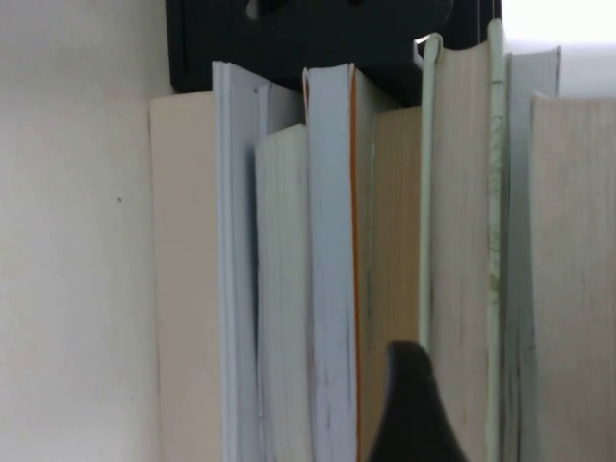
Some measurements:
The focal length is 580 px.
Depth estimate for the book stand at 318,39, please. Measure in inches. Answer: Estimated at 7.7in.
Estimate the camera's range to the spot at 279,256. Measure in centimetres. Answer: Looks like 18.2cm.
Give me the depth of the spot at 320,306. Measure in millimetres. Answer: The camera is 180mm from the spot at 320,306.
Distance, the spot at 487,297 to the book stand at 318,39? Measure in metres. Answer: roughly 0.100m
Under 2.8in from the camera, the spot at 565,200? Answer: No.
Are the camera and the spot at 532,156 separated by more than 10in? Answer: No.
